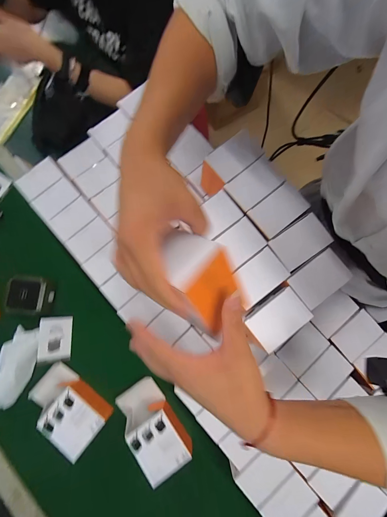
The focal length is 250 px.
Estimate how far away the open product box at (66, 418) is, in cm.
55.6
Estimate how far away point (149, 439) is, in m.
0.52
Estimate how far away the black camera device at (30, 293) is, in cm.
60.5
